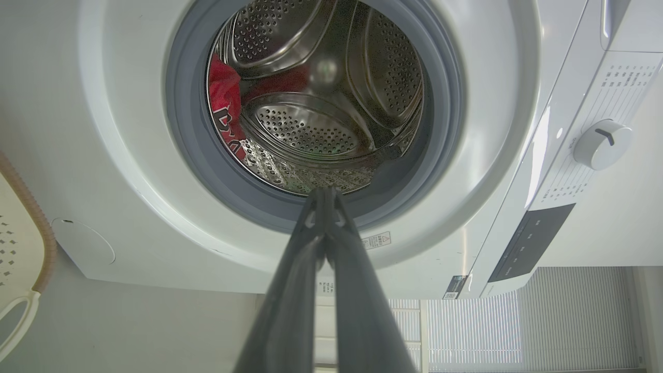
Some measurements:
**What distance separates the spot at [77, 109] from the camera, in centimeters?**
Roughly 28.2 cm from the viewpoint.

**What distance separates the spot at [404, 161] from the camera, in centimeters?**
Roughly 36.4 cm from the viewpoint.

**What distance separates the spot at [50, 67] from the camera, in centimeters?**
Roughly 25.8 cm from the viewpoint.

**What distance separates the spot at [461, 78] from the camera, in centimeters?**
Roughly 26.7 cm from the viewpoint.

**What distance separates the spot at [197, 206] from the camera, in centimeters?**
Roughly 37.7 cm from the viewpoint.

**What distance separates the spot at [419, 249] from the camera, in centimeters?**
Roughly 38.2 cm from the viewpoint.

